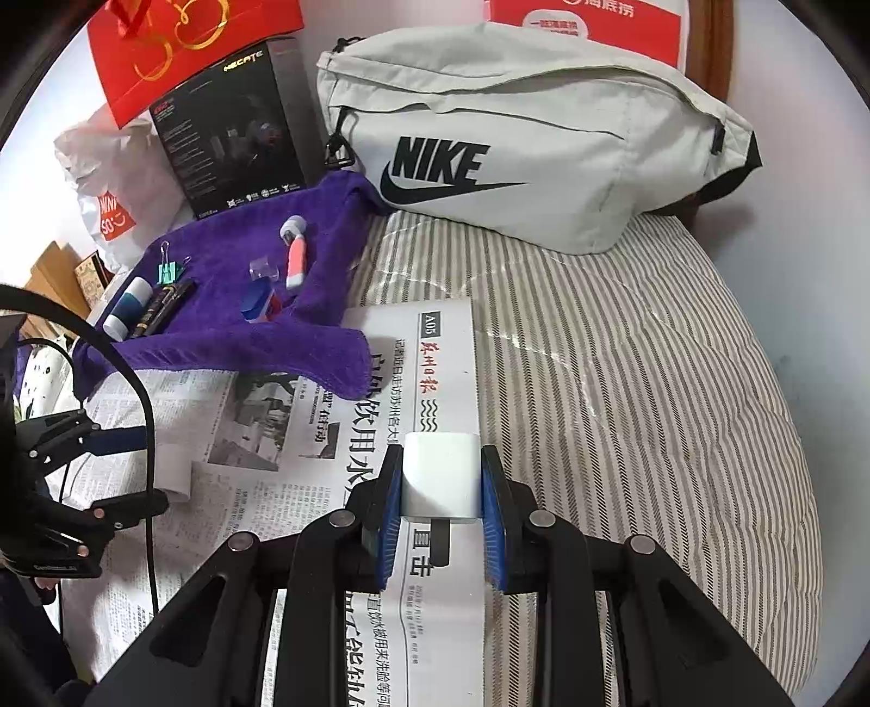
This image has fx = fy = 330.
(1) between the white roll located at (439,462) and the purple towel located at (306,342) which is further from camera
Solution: Farther: the purple towel
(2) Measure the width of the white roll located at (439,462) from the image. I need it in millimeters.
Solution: 25 millimeters wide.
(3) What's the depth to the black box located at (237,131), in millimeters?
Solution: About 285 millimeters from the camera.
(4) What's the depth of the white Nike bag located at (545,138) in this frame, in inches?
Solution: That's 7.4 inches.
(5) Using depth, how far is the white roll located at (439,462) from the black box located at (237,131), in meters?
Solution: 0.464 meters
